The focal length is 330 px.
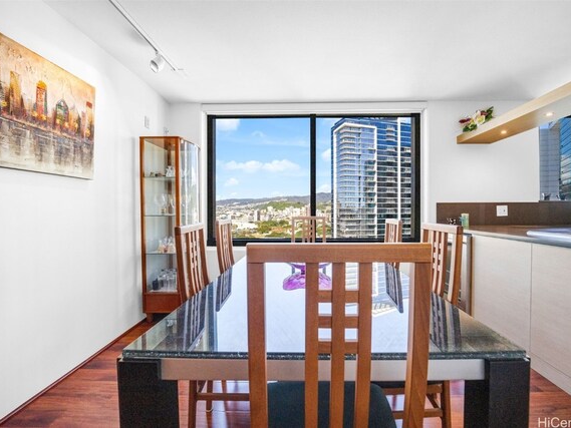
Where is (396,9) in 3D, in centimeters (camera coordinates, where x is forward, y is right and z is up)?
(205, 69, 127)

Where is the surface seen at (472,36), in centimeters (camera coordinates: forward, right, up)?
(234, 134, 127)

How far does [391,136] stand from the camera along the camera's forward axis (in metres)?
4.19

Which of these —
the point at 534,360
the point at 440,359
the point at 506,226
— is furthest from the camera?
the point at 506,226

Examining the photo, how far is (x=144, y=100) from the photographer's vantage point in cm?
343

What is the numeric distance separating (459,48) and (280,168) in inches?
91.4

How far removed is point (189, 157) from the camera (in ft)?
12.2

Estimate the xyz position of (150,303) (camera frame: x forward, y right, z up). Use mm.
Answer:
(3353, -1331, -880)

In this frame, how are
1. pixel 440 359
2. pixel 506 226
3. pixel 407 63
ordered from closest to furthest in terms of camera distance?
pixel 440 359
pixel 407 63
pixel 506 226

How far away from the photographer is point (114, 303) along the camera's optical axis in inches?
115

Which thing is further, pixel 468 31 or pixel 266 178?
pixel 266 178

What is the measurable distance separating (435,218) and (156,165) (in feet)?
10.3

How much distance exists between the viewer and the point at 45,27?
2158 millimetres

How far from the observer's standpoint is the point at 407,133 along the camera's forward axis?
415 cm

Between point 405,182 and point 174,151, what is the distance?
2768mm

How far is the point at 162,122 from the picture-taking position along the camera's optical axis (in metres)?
3.86

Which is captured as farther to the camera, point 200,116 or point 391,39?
point 200,116

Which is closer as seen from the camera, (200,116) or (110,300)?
(110,300)

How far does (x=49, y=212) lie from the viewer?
7.19 feet

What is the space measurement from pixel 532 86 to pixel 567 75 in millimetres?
318

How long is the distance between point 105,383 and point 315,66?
287 cm

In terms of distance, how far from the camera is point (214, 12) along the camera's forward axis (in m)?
2.14

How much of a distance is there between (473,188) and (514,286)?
178 cm
